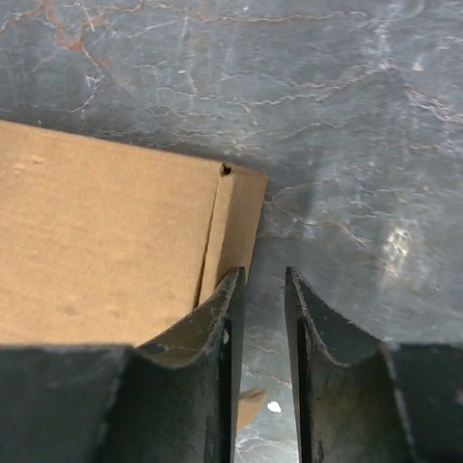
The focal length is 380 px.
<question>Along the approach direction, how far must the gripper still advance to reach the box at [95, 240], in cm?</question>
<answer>0.9</answer>
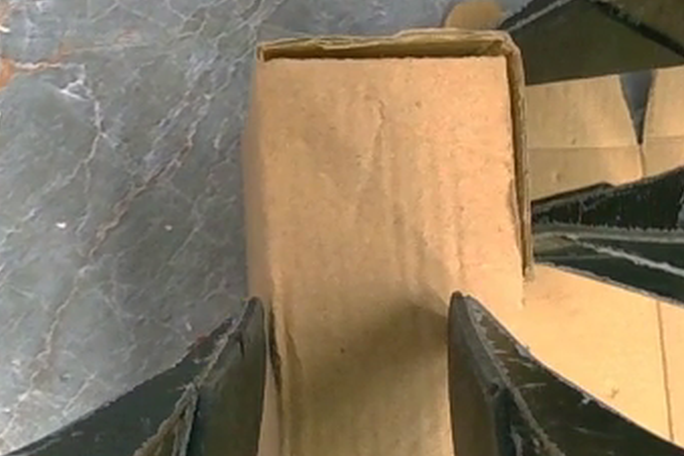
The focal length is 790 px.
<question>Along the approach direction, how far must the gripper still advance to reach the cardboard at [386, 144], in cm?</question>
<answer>2.7</answer>
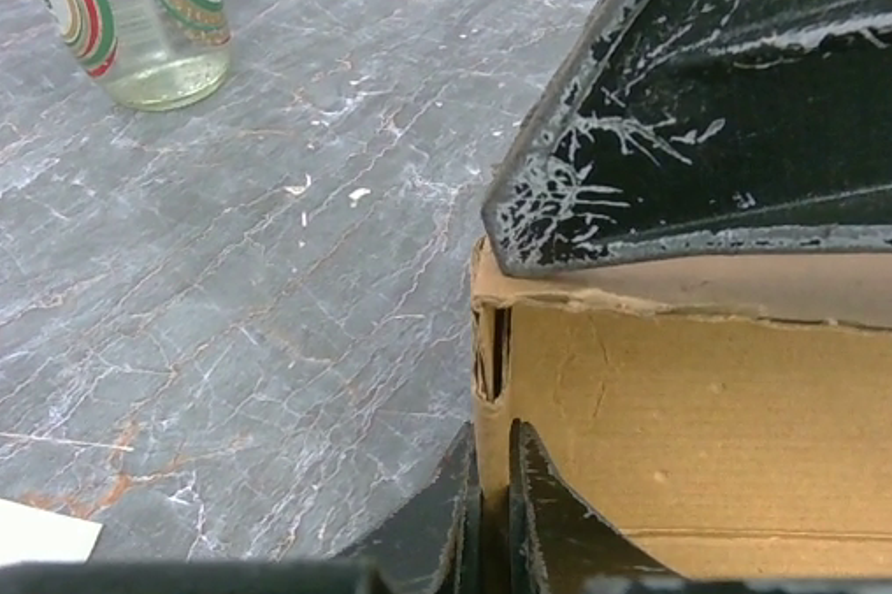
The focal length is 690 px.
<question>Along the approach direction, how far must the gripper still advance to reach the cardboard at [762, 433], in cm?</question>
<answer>2.0</answer>
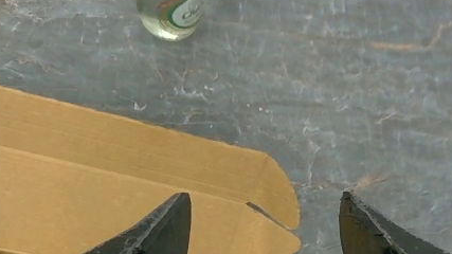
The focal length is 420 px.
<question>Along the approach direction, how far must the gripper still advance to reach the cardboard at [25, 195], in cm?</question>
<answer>7.9</answer>
